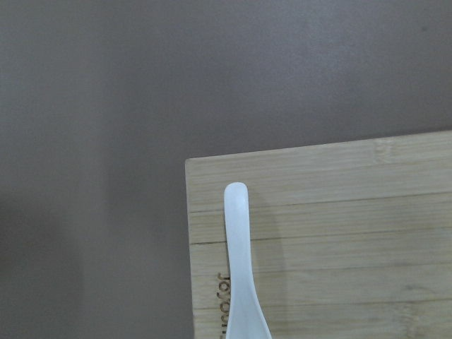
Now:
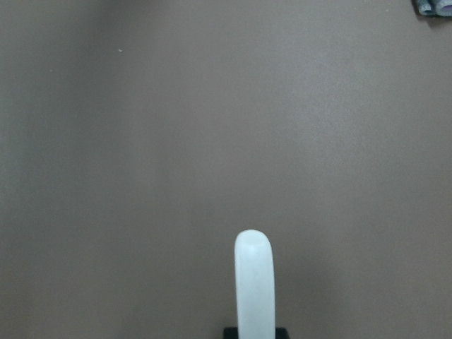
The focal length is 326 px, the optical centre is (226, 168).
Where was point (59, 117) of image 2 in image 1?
out of view
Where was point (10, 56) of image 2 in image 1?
out of view
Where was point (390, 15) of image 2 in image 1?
out of view
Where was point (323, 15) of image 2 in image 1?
out of view
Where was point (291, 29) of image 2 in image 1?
out of view
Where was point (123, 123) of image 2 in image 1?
out of view
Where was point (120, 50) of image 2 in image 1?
out of view
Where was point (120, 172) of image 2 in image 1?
out of view
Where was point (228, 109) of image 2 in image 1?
out of view
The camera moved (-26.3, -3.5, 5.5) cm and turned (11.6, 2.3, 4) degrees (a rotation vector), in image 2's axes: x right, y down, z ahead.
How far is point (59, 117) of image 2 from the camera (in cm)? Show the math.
Match in image 1: out of view, so can't triangulate
Depth by eye ≈ 30.4 cm
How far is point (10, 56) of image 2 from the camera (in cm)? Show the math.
Match in image 1: out of view, so can't triangulate
Depth by eye ≈ 33.8 cm
